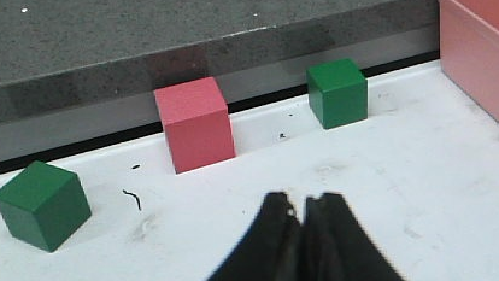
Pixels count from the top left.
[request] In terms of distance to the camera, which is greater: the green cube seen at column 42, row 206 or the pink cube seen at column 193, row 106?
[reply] The pink cube.
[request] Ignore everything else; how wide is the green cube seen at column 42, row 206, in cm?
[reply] Approx. 7.1 centimeters.
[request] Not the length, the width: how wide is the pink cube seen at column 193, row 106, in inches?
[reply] Approx. 2.3 inches.
